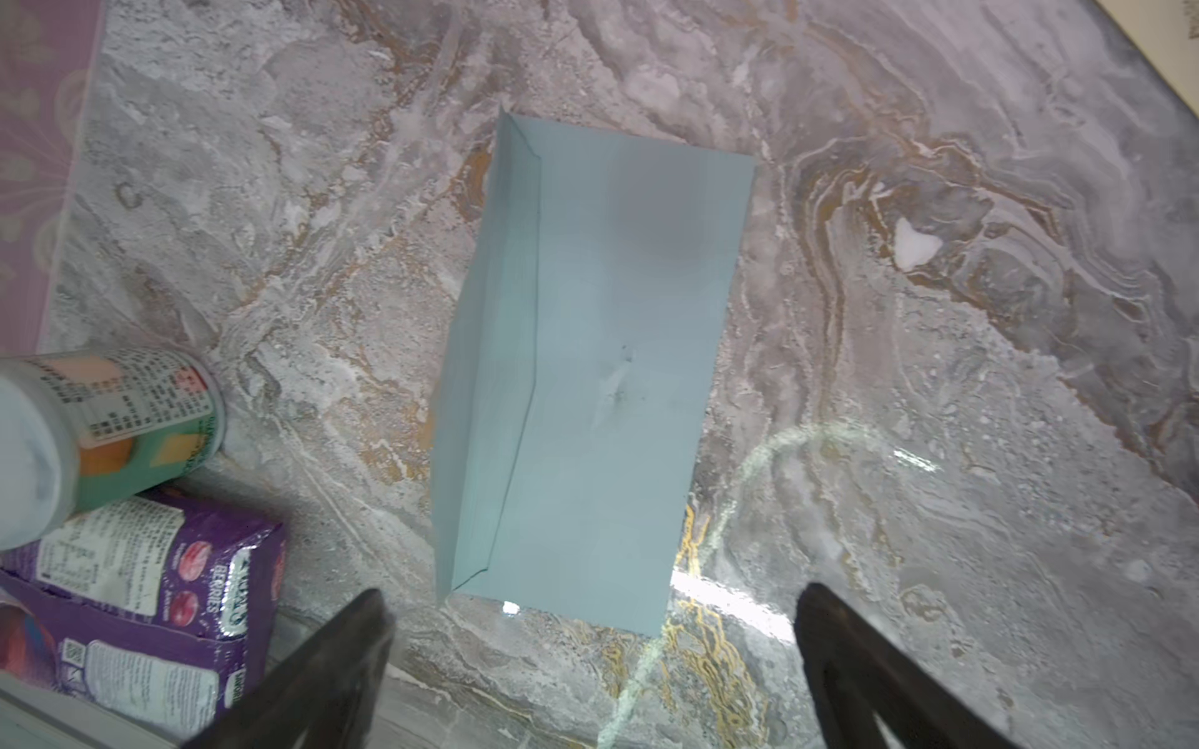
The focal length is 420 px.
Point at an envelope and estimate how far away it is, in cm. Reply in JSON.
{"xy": [589, 318], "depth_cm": 19.7}
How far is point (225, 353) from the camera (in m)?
0.215
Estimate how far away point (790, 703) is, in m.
0.216
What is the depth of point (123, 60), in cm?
19.9
